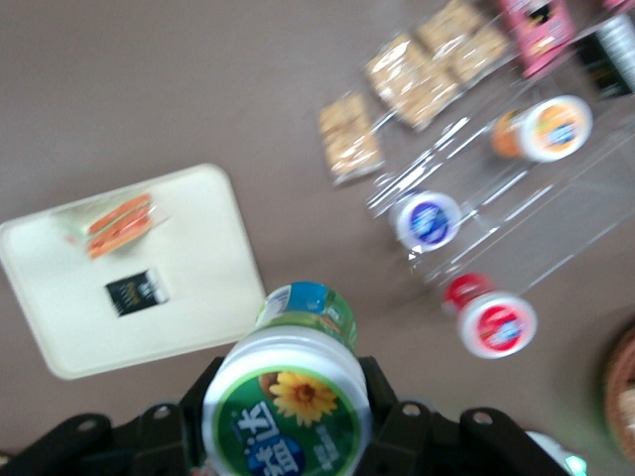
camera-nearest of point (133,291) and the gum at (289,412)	gum at (289,412)
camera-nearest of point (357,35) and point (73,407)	point (357,35)
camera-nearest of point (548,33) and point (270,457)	point (270,457)
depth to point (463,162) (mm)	523
